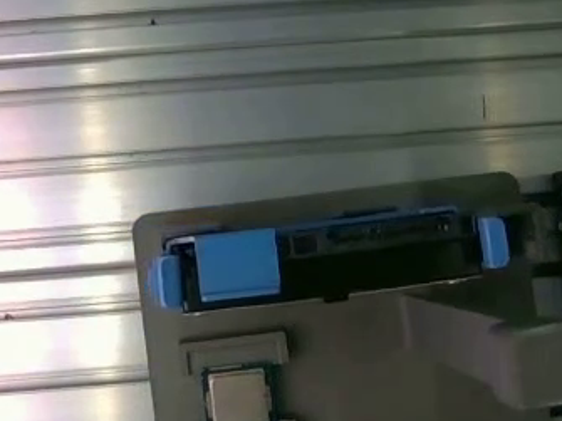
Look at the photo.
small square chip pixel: (239,398)
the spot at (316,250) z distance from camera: 22 centimetres
